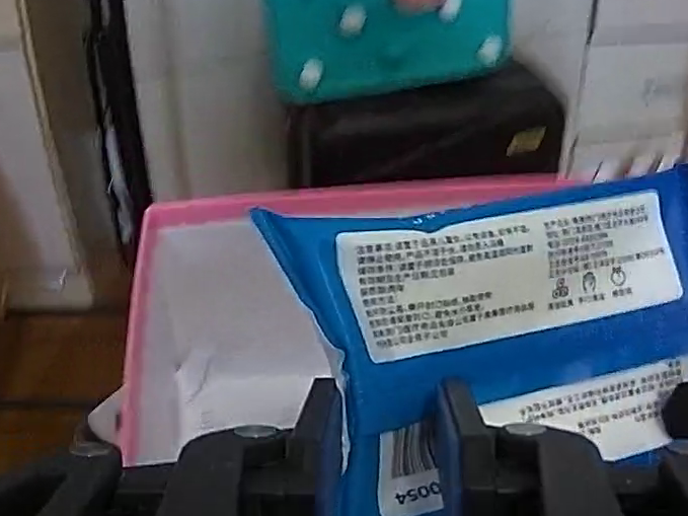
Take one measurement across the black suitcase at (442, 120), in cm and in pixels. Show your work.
Actual span ≈ 36.0 cm
Endpoints: (286, 131), (566, 113)
Span in pixels = √((566 - 286)² + (131 - 113)²) = 281 px
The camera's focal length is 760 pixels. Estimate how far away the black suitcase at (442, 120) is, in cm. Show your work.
Depth = focal length · actual span / span in pixels = 760 · 36.0 / 281 = 97.4 cm
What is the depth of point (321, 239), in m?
0.15
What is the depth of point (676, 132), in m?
1.32
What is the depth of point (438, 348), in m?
0.16
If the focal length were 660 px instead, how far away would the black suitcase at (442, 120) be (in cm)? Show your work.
Depth = focal length · actual span / span in pixels = 660 · 36.0 / 281 = 84.6 cm
